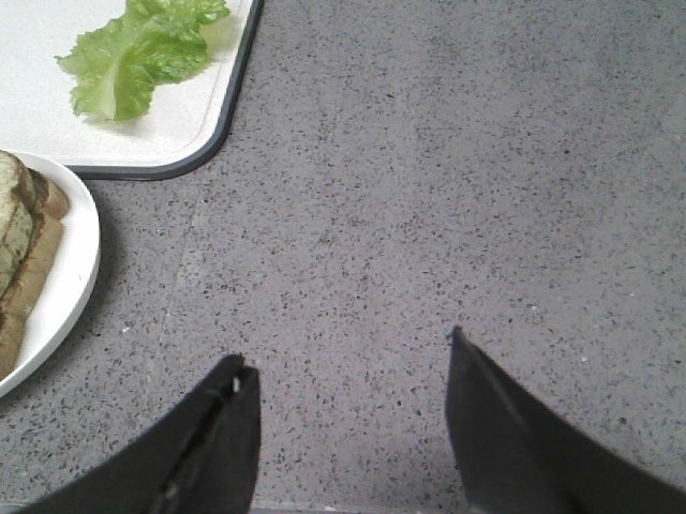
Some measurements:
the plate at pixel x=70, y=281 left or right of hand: left
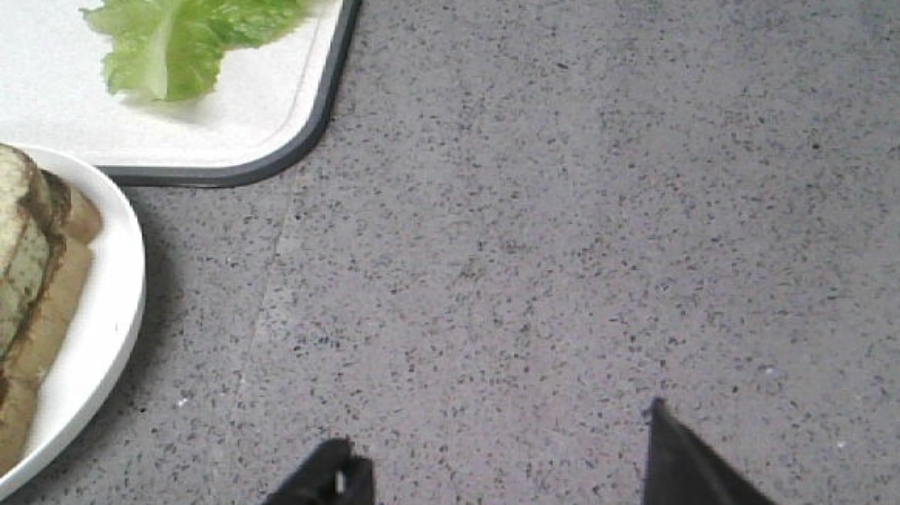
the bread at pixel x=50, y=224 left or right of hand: left
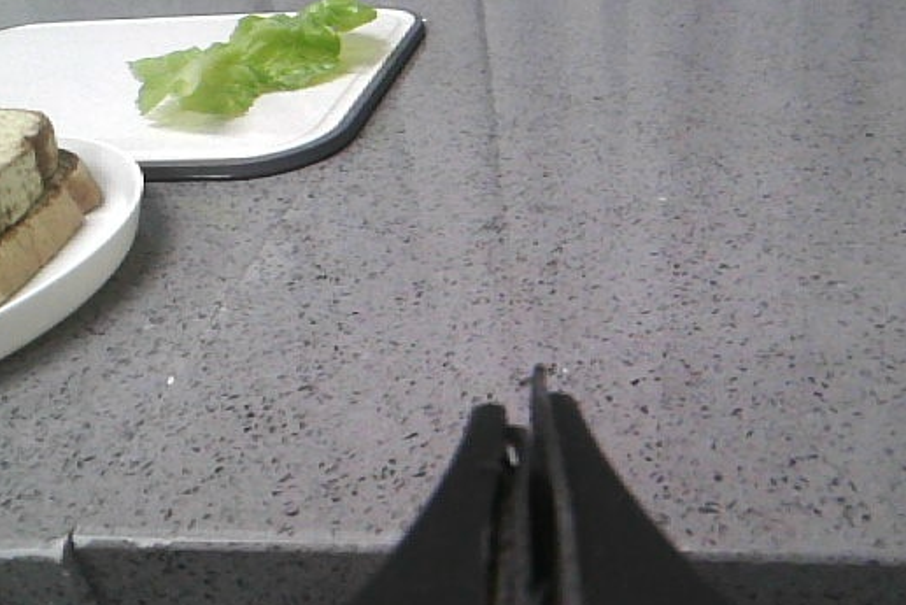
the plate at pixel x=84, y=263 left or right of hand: left
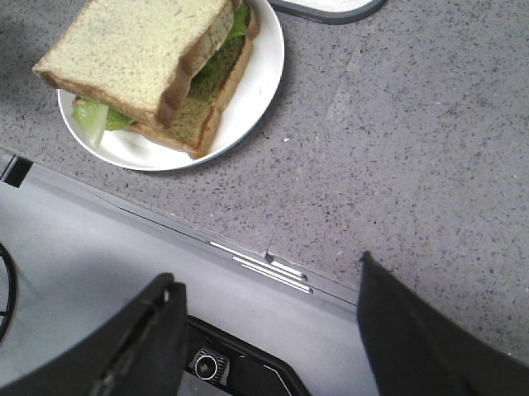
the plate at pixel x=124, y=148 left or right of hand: left
